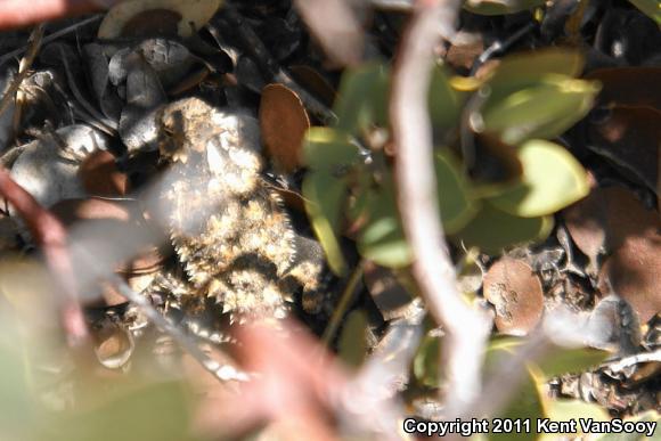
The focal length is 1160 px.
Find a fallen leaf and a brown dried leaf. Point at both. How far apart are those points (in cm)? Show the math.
Fallen leaf: at (283, 125), depth: about 36.2 cm
Brown dried leaf: at (608, 220), depth: about 36.7 cm
Offset across the image: about 10.6 cm
Depth offset = 36.7 - 36.2 = 0.5 cm
Straight-line distance = sqrt(offset across the image^2 + depth offset^2) = sqrt(10.6^2 + 0.5^2) = 10.6 cm
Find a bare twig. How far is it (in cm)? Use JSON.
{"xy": [180, 336], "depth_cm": 28.2}
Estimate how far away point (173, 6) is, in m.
0.37
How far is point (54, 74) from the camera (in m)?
0.38
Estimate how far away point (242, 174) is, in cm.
35.6
